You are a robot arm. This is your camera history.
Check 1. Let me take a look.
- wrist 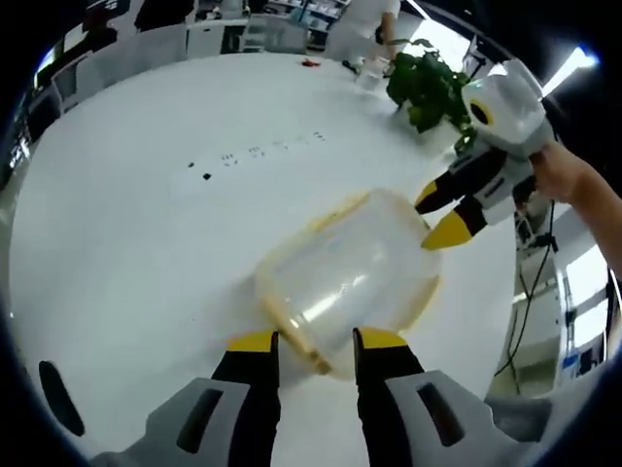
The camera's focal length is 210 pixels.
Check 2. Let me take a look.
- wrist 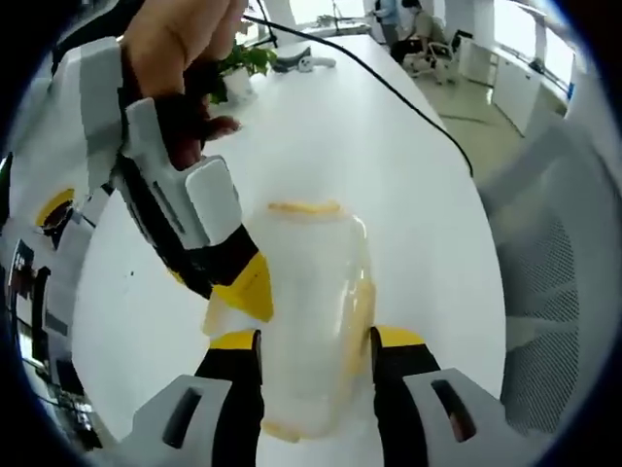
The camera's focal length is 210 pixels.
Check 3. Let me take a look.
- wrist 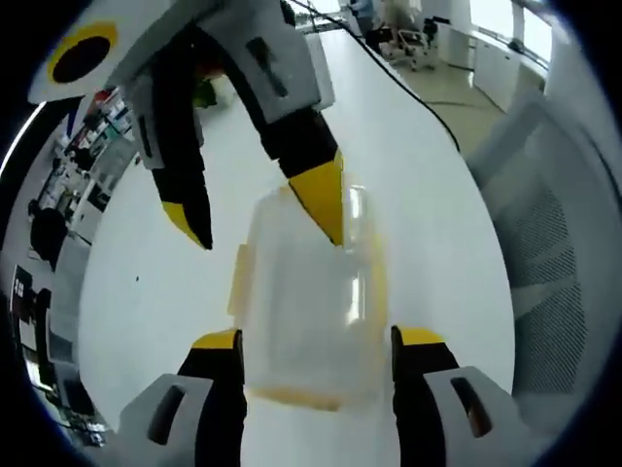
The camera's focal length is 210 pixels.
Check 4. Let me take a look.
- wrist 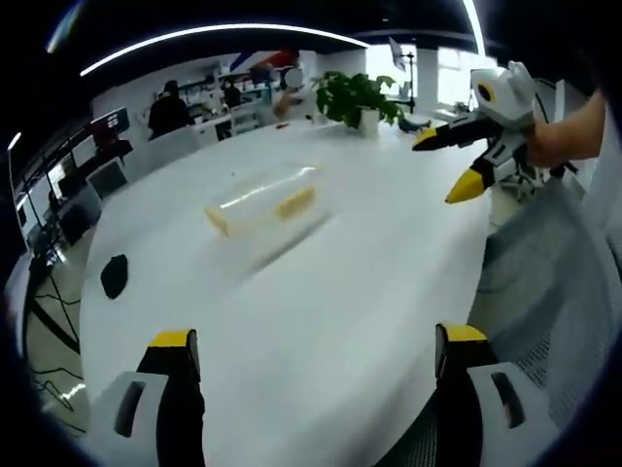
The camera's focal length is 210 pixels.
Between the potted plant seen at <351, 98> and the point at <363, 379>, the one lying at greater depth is the potted plant seen at <351, 98>.
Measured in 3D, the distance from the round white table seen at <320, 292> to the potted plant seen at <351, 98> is 71.9 centimetres.
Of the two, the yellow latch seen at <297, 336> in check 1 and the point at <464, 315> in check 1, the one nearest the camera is the yellow latch seen at <297, 336> in check 1.
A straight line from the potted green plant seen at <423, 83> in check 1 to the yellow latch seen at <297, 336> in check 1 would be 55.5 centimetres long.
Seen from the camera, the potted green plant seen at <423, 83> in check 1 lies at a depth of 34.8 centimetres.
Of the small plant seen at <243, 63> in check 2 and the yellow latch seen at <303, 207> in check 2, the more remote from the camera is the small plant.
